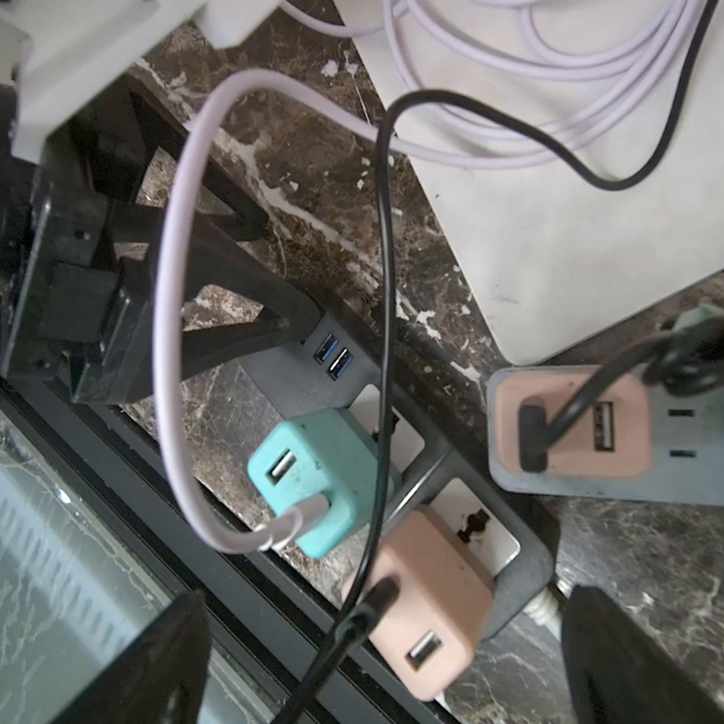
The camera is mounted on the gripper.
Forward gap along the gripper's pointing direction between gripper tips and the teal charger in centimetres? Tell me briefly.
Roughly 6.5 cm ahead of the tips.
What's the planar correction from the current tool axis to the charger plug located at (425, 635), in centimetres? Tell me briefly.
You'd move 1.1 cm to the right and 5.3 cm down.
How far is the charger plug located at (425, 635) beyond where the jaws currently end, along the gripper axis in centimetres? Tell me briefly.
Approx. 3.1 cm.
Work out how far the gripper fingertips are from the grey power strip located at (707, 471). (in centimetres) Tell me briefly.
12.0 cm.
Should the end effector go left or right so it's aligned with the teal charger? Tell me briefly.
Should be left.
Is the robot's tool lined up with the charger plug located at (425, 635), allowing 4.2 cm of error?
No.
